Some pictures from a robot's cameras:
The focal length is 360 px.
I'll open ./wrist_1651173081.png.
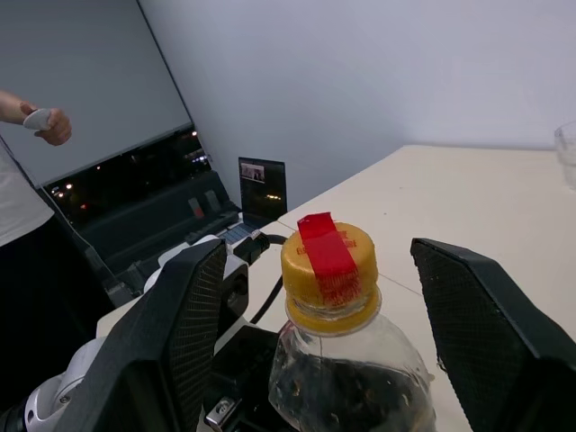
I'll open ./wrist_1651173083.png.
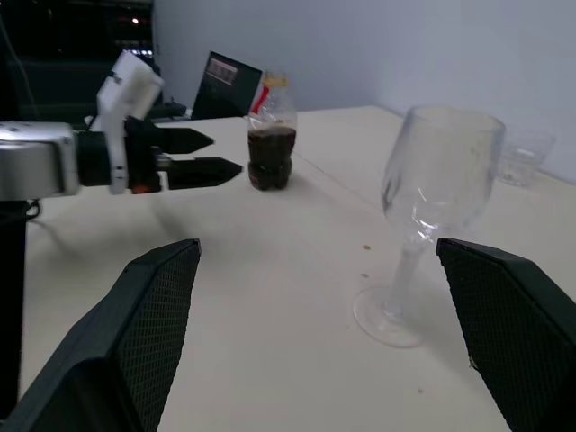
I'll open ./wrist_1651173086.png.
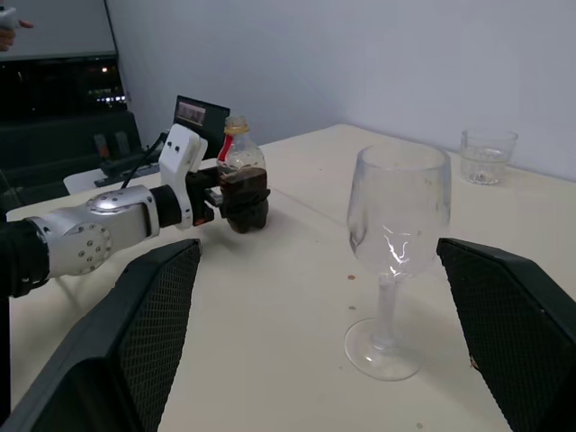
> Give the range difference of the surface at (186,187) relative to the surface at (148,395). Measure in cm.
~33.3 cm
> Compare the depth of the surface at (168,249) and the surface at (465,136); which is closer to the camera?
The surface at (168,249)
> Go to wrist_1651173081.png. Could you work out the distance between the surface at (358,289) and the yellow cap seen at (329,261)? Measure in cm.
~1.1 cm
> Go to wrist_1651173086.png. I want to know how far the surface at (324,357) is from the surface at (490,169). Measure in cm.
~44.6 cm
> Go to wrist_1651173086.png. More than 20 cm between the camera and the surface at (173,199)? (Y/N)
Y
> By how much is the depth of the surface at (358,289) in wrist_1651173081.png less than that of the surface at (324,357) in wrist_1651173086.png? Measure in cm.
21.2 cm
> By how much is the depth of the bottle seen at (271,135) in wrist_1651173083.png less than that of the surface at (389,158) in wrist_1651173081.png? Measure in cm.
33.8 cm
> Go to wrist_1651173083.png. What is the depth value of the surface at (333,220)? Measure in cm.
~43.5 cm
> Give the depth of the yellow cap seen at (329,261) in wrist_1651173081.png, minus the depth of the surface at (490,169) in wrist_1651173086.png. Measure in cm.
-47.9 cm
